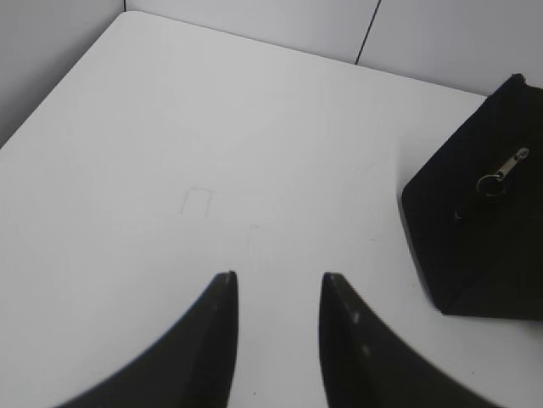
How far from the camera would you say pixel [1, 267] is? ~37.5 cm
Give me the difference in range between pixel [81, 95] and pixel [370, 231], the first being farther. ~8.9 cm
Identify the one closer to the camera: pixel [176, 78] or pixel [41, 266]. Pixel [41, 266]
Determine the distance from pixel [328, 257] to pixel [176, 78]. ~36.0 cm
i need the depth for pixel [328, 257] ~44.0 cm
What depth does the camera see pixel [366, 98] at? ~66.0 cm
In the actual world, pixel [366, 98] is how far from pixel [41, 266]? ~50.2 cm
